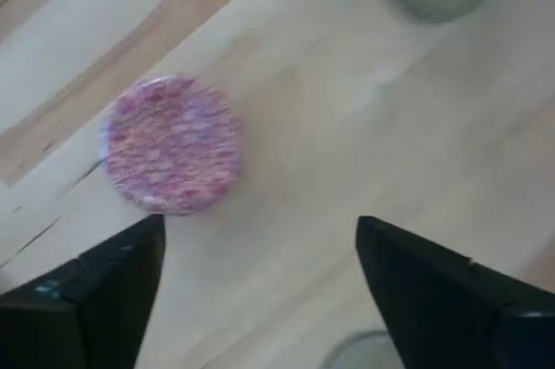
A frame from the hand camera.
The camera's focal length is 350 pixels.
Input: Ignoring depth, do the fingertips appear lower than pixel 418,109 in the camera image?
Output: yes
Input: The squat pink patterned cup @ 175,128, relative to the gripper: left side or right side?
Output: left
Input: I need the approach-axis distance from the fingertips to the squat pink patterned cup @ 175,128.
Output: 6.0 centimeters
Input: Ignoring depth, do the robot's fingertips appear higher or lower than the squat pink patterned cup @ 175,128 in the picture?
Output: lower
